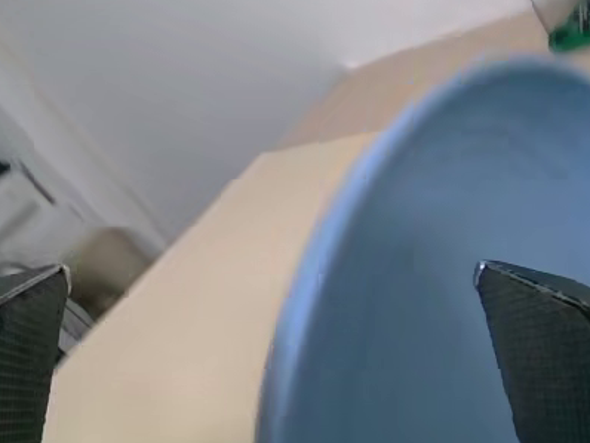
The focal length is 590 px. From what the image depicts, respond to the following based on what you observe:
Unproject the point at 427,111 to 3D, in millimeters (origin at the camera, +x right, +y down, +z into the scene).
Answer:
(26, -22, 123)

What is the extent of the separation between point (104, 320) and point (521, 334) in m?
0.716

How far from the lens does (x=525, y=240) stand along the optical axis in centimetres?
15.4

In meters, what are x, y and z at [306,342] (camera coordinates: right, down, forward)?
(0.002, 0.018, 0.088)

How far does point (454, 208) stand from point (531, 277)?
39mm

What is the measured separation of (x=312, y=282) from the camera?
0.298 ft

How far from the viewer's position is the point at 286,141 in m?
0.818

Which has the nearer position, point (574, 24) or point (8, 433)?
point (8, 433)

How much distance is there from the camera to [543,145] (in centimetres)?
15.7

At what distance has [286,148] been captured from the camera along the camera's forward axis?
2.617ft

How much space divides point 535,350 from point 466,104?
6.3 centimetres

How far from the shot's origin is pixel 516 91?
0.146 m

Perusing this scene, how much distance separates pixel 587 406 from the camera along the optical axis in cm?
7.6

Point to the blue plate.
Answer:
(463, 340)

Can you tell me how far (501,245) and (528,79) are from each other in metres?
0.040

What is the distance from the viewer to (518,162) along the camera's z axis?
5.94 inches
